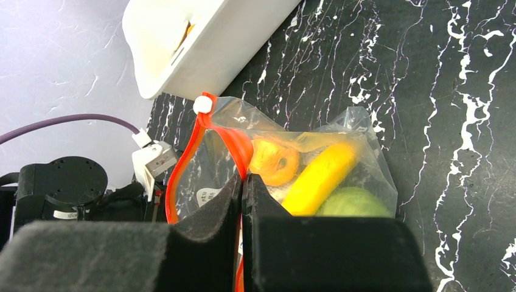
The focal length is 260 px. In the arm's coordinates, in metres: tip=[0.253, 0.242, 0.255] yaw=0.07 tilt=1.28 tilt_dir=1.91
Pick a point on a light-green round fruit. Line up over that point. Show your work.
Light-green round fruit: pixel (352, 202)
Where the gripper would land: (353, 200)
Offset right in the picture ≈ 0.000 m
Offset up in the picture ≈ -0.002 m
Picture right, in the arm's axes = (cos(yaw), sin(yaw)) = (cos(0.07), sin(0.07)) = (0.998, 0.070)
Picture up, in the arm's axes = (-sin(yaw), cos(yaw)) = (-0.070, 0.998)
Move = offset right × picture right + offset up × picture up = 0.000 × (0.998, 0.070) + (-0.002) × (-0.070, 0.998) = (0.000, -0.002) m
Target = tip + move = (0.253, 0.242) + (0.000, -0.002) = (0.253, 0.240) m
Distance to move = √(0.000² + (-0.002)²) = 0.002 m
Lined up before moving (within 0.02 m)? 0.002 < 0.02, so yes
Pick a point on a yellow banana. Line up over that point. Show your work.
Yellow banana: pixel (317, 177)
Where the gripper would land: (353, 200)
Offset right in the picture ≈ -0.022 m
Offset up in the picture ≈ 0.024 m
Picture right, in the arm's axes = (cos(yaw), sin(yaw)) = (cos(0.07), sin(0.07)) = (0.998, 0.070)
Picture up, in the arm's axes = (-sin(yaw), cos(yaw)) = (-0.070, 0.998)
Move = offset right × picture right + offset up × picture up = -0.022 × (0.998, 0.070) + 0.024 × (-0.070, 0.998) = (-0.024, 0.022) m
Target = tip + move = (0.253, 0.242) + (-0.024, 0.022) = (0.229, 0.264) m
Distance to move = √((-0.024)² + 0.022²) = 0.033 m
Lined up before moving (within 0.02 m)? 0.033 ≥ 0.02, so no
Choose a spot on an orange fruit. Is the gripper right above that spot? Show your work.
Orange fruit: pixel (275, 162)
Where the gripper would land: (353, 200)
Offset right in the picture ≈ -0.056 m
Offset up in the picture ≈ 0.040 m
Picture right, in the arm's axes = (cos(yaw), sin(yaw)) = (cos(0.07), sin(0.07)) = (0.998, 0.070)
Picture up, in the arm's axes = (-sin(yaw), cos(yaw)) = (-0.070, 0.998)
Move = offset right × picture right + offset up × picture up = -0.056 × (0.998, 0.070) + 0.040 × (-0.070, 0.998) = (-0.059, 0.036) m
Target = tip + move = (0.253, 0.242) + (-0.059, 0.036) = (0.194, 0.278) m
Distance to move = √((-0.059)² + 0.036²) = 0.069 m
Lined up (within 0.02 m)? 0.069 ≥ 0.02, so no
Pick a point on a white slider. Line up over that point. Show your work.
White slider: pixel (203, 105)
Where the gripper would land: (353, 200)
Offset right in the picture ≈ -0.064 m
Offset up in the picture ≈ 0.074 m
Picture right, in the arm's axes = (cos(yaw), sin(yaw)) = (cos(0.07), sin(0.07)) = (0.998, 0.070)
Picture up, in the arm's axes = (-sin(yaw), cos(yaw)) = (-0.070, 0.998)
Move = offset right × picture right + offset up × picture up = -0.064 × (0.998, 0.070) + 0.074 × (-0.070, 0.998) = (-0.069, 0.069) m
Target = tip + move = (0.253, 0.242) + (-0.069, 0.069) = (0.184, 0.311) m
Distance to move = √((-0.069)² + 0.069²) = 0.098 m
Lined up before moving (within 0.02 m)? 0.098 ≥ 0.02, so no
